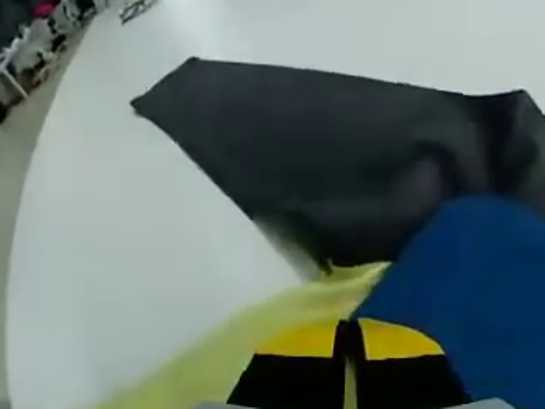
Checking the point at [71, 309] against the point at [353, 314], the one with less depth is the point at [353, 314].
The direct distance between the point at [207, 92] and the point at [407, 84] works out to 167 mm.
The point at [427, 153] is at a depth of 160 mm.
